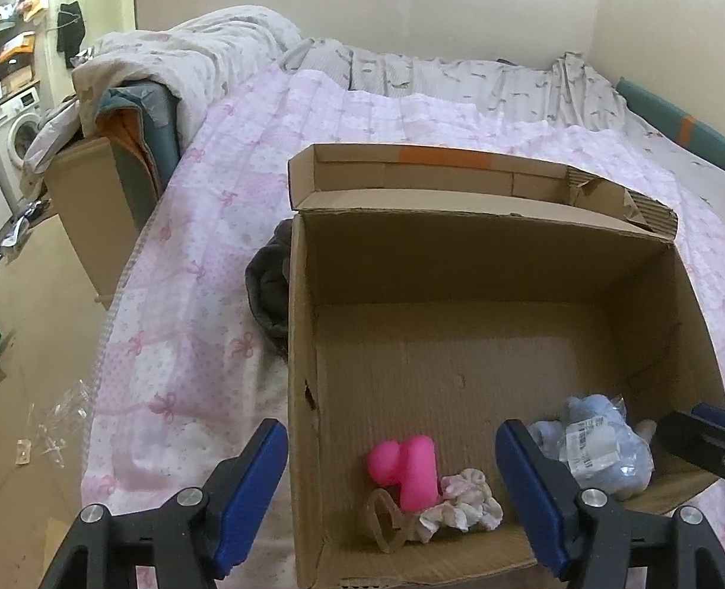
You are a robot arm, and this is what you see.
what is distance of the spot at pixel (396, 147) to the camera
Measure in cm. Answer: It's 34.9 centimeters away.
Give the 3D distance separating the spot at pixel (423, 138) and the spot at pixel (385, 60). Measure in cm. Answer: Somewhere around 58.0 centimeters.
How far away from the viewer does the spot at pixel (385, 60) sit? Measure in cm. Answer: Around 97.4 centimeters.
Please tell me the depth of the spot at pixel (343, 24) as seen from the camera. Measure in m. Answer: About 1.234 meters.
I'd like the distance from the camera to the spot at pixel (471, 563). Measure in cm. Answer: Approximately 12.4 centimeters.
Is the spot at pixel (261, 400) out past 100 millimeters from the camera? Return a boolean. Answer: true
